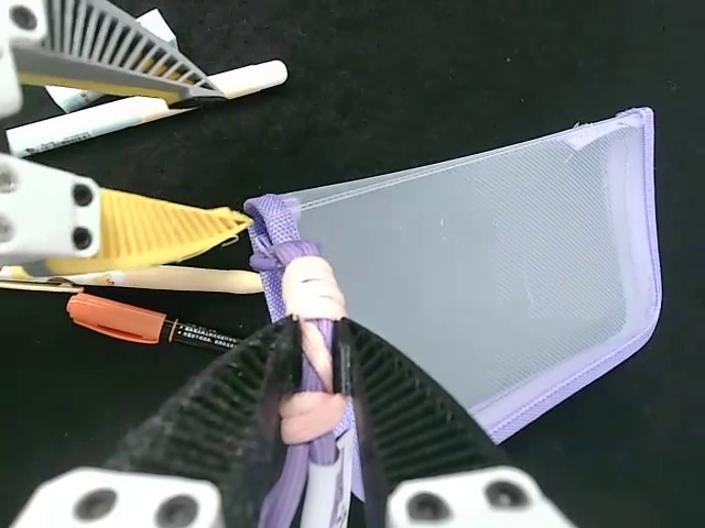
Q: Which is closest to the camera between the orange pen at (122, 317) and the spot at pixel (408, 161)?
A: The nearer one is the orange pen at (122, 317).
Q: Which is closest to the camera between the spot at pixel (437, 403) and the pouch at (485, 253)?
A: The nearer one is the spot at pixel (437, 403).
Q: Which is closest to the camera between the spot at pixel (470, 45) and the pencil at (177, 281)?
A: The nearer one is the pencil at (177, 281).
